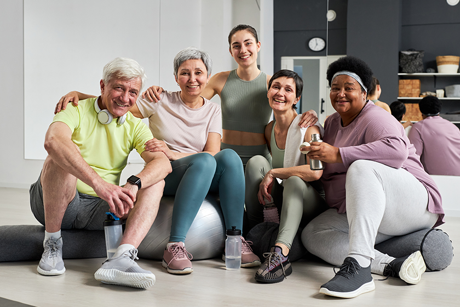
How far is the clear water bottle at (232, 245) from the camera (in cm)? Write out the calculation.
Endpoints: (233, 225), (233, 270)
Real span: about 20.9 cm
Span in the image = 270 - 225 = 45 px
Focal length: about 390 px
Depth = focal length * real span / span in the image = 390 * 20.9 / 45 = 181.1 cm
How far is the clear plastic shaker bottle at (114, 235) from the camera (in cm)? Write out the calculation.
Endpoints: (110, 212), (111, 257)
Real span: about 19.0 cm
Span in the image = sqrt((111 - 110)^2 + (257 - 212)^2) = 45 px
Depth = focal length * real span / span in the image = 390 * 19.0 / 45 = 164.7 cm
